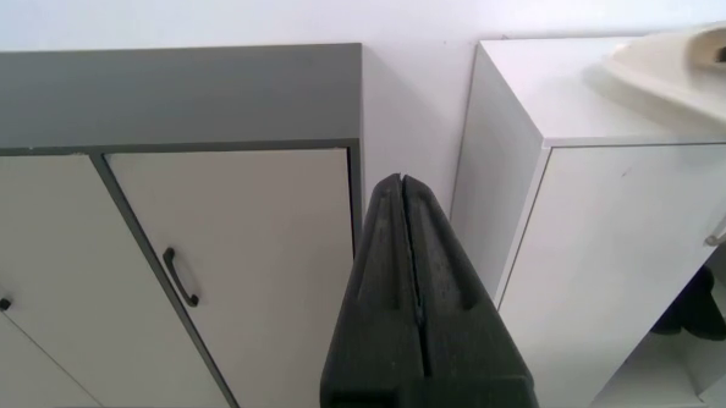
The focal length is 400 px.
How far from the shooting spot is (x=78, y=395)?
648 mm

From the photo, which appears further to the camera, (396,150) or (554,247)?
(396,150)

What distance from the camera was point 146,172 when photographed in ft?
1.165

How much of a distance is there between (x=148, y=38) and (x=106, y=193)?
247 millimetres

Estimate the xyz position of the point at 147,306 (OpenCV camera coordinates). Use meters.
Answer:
(-0.254, 0.120, 0.482)

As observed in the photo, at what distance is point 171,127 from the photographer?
36.0cm

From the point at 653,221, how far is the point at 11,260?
2.170 ft

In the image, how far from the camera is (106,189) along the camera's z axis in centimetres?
36.8

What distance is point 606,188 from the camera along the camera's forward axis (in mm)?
365

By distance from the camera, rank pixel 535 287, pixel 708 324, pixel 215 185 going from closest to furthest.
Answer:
pixel 215 185 → pixel 535 287 → pixel 708 324

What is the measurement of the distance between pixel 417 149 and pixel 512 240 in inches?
9.89

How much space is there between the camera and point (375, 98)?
571mm

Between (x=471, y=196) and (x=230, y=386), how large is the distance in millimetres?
458

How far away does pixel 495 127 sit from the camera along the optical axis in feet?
1.494

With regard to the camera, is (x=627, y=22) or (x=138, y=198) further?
(x=627, y=22)

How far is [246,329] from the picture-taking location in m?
0.514

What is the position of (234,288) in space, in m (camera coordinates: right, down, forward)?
(-0.144, 0.095, 0.459)

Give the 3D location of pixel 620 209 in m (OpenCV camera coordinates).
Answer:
(0.244, 0.005, 0.383)

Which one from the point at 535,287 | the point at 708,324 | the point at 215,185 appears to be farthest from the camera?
the point at 708,324

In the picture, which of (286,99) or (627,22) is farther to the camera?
(627,22)

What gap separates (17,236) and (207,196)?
214mm

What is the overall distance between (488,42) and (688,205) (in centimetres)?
28.5

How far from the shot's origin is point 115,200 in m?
0.374
